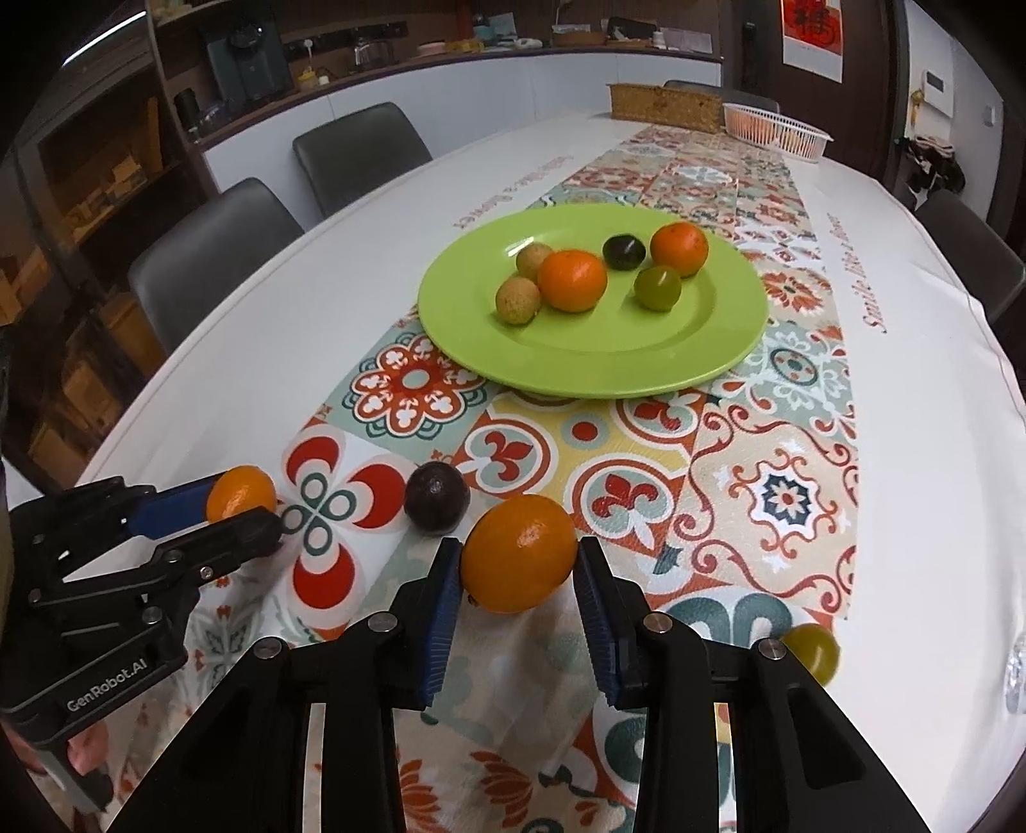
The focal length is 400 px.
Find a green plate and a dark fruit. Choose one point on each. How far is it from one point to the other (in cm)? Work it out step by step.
Green plate: pixel (725, 334), depth ≈ 18.4 cm
Dark fruit: pixel (437, 497), depth ≈ 14.7 cm
Offset across the image ≈ 16.1 cm
Depth offset = 18.4 - 14.7 = 3.7 cm
Total distance = √(offset across the image² + depth offset²) = √(16.1² + 3.7²) = 16.5 cm
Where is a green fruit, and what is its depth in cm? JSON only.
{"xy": [812, 651], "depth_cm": 9.0}
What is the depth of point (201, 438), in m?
0.221
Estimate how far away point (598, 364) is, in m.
0.183
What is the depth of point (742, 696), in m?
0.062
